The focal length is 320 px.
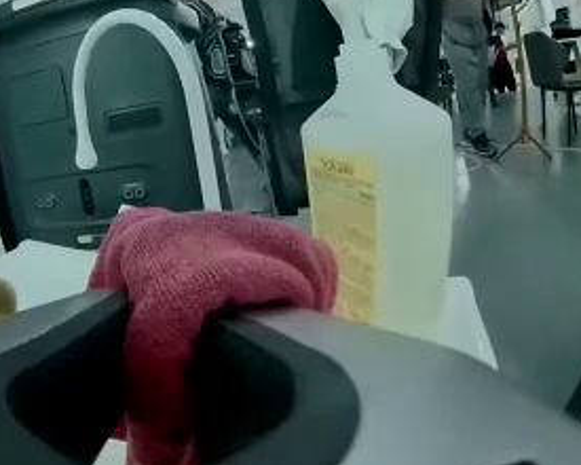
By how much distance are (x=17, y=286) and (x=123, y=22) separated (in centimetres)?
45.6

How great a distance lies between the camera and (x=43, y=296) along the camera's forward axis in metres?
0.398

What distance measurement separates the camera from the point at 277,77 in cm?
75.9

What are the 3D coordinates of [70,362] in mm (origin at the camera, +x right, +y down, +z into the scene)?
(-48, 35, 66)

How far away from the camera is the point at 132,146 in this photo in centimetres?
60.3

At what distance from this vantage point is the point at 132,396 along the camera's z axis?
0.311 feet

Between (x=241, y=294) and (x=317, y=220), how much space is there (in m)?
0.188

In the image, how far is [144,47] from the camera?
0.534 m

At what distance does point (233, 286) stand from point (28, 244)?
623 millimetres

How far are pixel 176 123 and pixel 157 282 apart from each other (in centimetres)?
61.3

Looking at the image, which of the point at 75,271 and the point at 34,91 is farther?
the point at 34,91

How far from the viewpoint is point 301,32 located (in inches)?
26.60

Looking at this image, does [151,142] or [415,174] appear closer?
[415,174]

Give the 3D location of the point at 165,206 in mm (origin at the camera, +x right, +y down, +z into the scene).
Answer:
(-268, -50, 676)

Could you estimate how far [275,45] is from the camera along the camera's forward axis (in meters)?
0.695

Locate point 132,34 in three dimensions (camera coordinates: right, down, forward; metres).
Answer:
(-0.306, -0.402, 0.514)

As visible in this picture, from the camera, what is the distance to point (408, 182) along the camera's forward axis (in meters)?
0.208

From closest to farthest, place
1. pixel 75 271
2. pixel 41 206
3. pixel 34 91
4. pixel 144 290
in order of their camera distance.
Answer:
1. pixel 144 290
2. pixel 75 271
3. pixel 34 91
4. pixel 41 206

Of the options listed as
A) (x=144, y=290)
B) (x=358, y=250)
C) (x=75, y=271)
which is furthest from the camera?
(x=75, y=271)

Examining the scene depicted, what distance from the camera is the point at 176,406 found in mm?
99

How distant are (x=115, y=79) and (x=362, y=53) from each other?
1.826ft

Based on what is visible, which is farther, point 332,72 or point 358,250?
point 332,72
